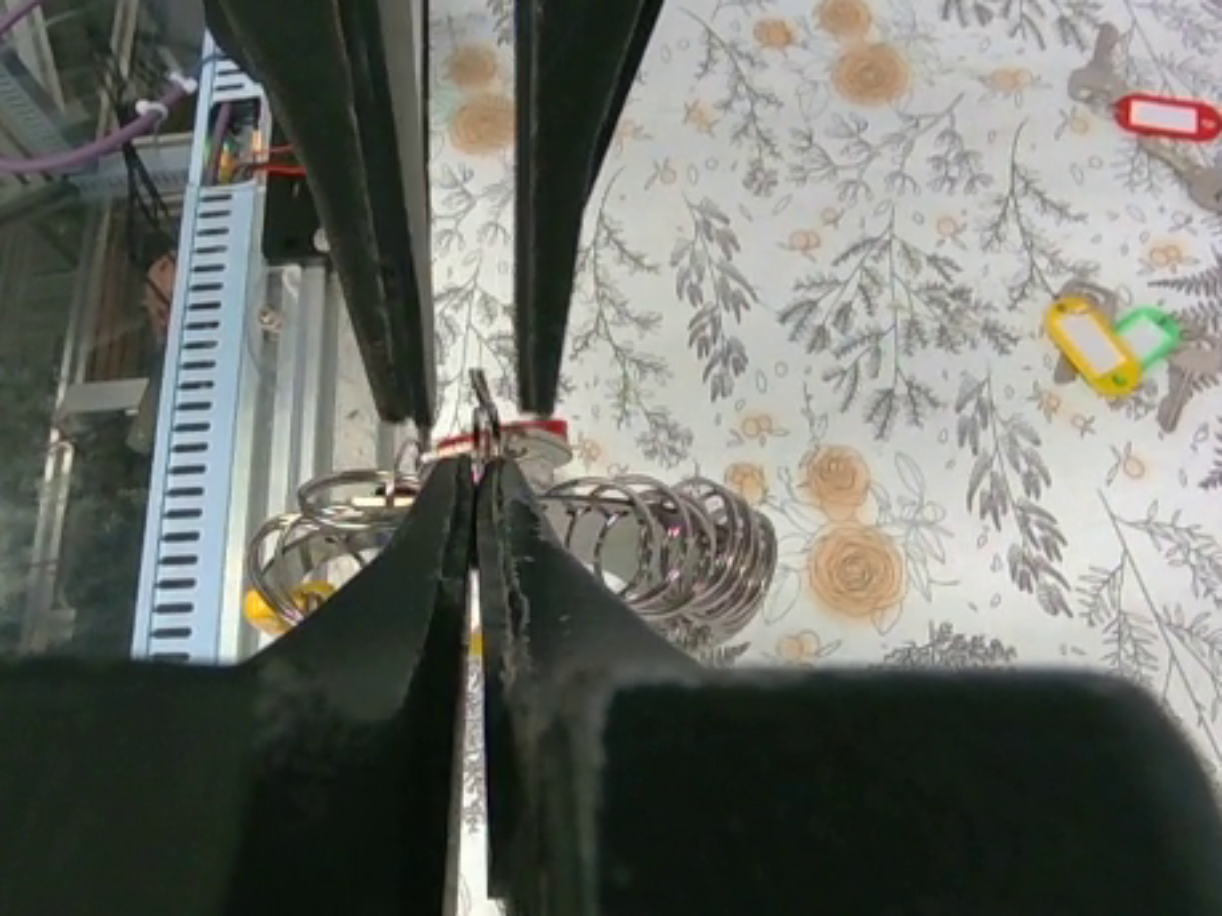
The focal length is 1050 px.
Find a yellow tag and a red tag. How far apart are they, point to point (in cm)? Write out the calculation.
Yellow tag: pixel (1076, 328), depth ~ 46.1 cm
Red tag: pixel (1148, 115), depth ~ 50.5 cm
Gap in the image plane ~ 12.1 cm
Depth gap = 50.5 - 46.1 = 4.4 cm
Distance = sqrt(gap in the image plane**2 + depth gap**2) = sqrt(12.1**2 + 4.4**2) = 12.9 cm
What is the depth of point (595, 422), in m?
0.479
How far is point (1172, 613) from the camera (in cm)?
41.2
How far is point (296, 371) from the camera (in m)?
0.510
